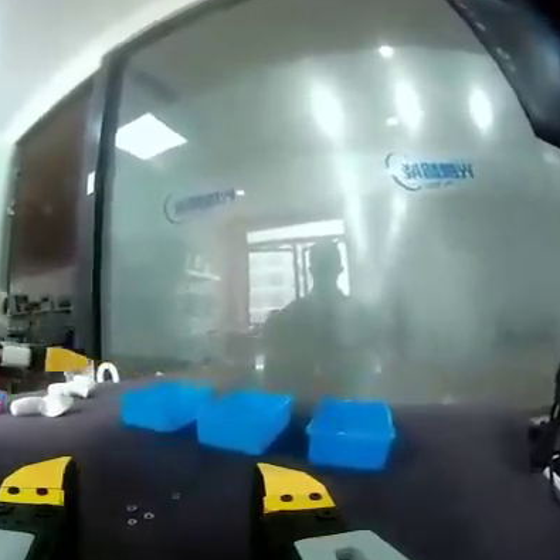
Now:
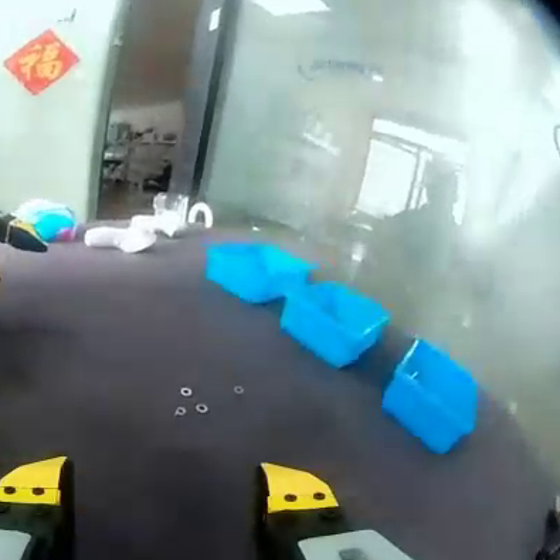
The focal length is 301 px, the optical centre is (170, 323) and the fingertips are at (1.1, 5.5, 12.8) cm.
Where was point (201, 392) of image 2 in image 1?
[145, 505]
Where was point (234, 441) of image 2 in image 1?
[184, 529]
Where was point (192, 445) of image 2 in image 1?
[149, 542]
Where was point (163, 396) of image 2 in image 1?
[113, 515]
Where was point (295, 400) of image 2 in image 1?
[227, 488]
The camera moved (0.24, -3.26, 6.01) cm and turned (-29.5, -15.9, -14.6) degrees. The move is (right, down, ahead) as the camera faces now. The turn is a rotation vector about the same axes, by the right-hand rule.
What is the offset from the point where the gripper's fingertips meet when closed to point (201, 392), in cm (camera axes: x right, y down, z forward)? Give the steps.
Match in image 1: (145, 505)
Lens distortion: too large to triangulate
Estimated depth ~ 26.7 cm
Right of the camera ~ 2.9 cm
Down from the camera ~ 6.3 cm
Offset = (right, down, depth) - fingertips = (2.9, 6.3, 26.7) - (1.1, 5.5, 12.8) = (1.8, 0.8, 13.9) cm
Between the fingers? no
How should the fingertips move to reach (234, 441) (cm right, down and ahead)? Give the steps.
Match in image 1: (184, 529)
Lens distortion: too large to triangulate
Estimated depth ~ 22.3 cm
Right of the camera ~ 5.1 cm
Down from the camera ~ 9.4 cm
Offset = (right, down, depth) - fingertips = (5.1, 9.4, 22.3) - (1.1, 5.5, 12.8) = (4.0, 3.9, 9.5) cm
Between the fingers? no
